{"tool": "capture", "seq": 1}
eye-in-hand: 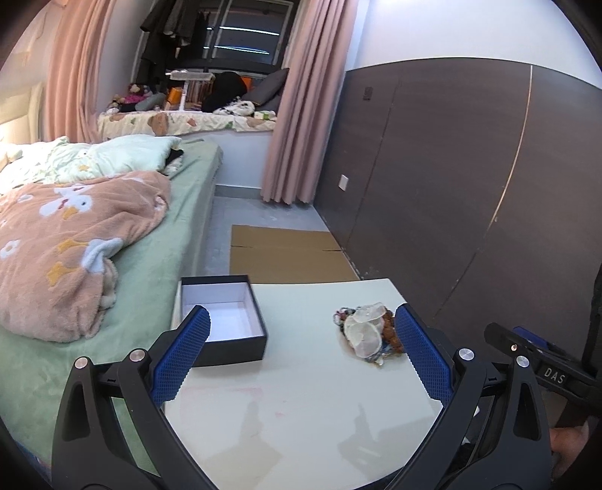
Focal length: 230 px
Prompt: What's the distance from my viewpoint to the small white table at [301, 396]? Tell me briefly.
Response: About 25cm.

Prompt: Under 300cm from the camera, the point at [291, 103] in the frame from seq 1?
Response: yes

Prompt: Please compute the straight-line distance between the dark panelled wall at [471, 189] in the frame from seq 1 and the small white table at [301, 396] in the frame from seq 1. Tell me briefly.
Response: Roughly 77cm in a straight line.

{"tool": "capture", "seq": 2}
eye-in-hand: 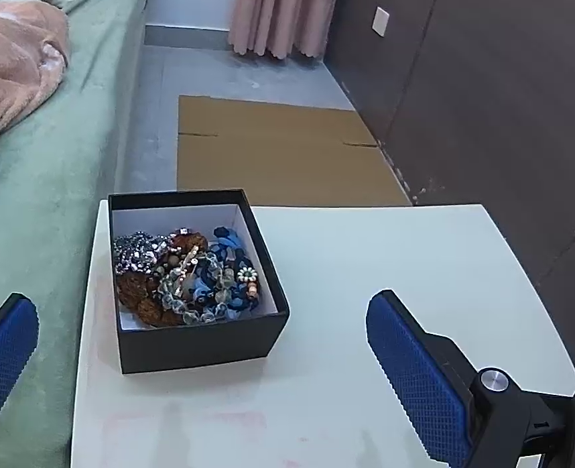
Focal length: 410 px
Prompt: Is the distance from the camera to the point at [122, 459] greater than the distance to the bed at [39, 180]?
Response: no

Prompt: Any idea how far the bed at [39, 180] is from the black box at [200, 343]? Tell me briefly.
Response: About 25cm apart.

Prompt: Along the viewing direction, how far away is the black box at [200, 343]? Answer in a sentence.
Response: It's roughly 25cm from the lens.

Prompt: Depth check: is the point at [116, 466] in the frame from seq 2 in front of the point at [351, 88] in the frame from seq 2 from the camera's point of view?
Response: yes

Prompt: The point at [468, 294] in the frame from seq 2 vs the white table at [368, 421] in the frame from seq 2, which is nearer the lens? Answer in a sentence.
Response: The white table at [368, 421] in the frame from seq 2 is the nearer one.

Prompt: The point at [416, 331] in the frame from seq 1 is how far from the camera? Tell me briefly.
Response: 9cm from the camera.

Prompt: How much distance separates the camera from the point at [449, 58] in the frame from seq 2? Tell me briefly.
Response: Depth: 101cm.

